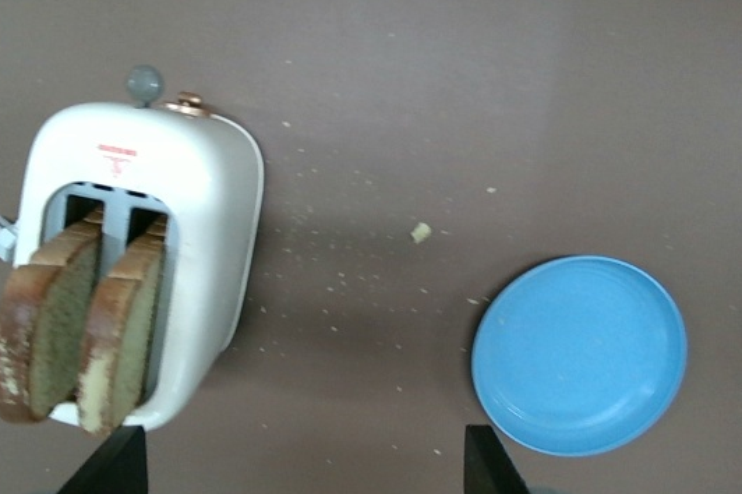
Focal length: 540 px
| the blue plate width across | 19.9 cm |
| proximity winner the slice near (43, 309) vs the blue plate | the slice |
